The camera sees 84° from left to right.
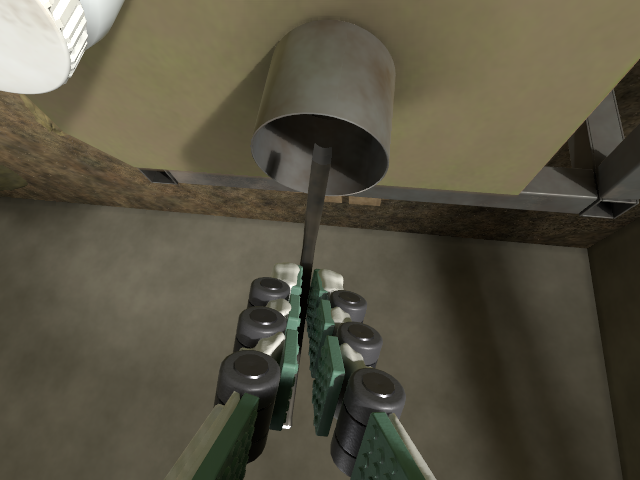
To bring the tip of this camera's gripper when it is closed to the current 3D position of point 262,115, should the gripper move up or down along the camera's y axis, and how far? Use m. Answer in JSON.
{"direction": "up", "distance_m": 0.102}

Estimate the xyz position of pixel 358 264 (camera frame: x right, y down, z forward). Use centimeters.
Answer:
(24.8, 15.8, 228.2)

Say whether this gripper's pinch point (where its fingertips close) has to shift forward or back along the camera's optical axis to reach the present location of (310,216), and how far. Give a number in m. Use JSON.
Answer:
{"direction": "forward", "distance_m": 0.040}

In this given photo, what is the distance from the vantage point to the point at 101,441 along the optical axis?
6.586ft

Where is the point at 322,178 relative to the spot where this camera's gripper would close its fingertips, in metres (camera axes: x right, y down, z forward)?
(0.008, -0.063, 0.054)

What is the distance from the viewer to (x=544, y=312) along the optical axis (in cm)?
207.5

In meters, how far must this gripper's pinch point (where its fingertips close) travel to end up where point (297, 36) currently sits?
0.170

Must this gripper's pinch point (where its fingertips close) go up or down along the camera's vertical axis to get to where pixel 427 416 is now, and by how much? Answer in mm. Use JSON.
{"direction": "down", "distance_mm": 927}

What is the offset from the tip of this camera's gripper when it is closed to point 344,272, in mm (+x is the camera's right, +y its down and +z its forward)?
(163, 180, 2122)

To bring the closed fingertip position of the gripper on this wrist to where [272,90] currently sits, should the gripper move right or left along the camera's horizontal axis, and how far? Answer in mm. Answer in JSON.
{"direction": "left", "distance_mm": 22}

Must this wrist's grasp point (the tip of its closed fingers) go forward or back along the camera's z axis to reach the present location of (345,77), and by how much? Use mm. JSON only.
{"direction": "forward", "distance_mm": 54}

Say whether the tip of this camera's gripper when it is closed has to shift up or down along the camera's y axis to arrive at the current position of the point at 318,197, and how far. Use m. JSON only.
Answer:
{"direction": "up", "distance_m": 0.051}

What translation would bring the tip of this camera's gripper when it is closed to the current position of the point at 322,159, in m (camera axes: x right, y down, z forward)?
(0.008, -0.075, 0.061)

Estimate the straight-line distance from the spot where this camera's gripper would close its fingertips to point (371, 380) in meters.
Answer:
0.060

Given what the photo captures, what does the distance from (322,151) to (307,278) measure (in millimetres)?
83

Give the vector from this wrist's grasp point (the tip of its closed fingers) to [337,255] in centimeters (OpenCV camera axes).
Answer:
(12.1, 7.3, 217.0)

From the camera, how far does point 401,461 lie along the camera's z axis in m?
0.071

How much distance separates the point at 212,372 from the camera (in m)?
2.101
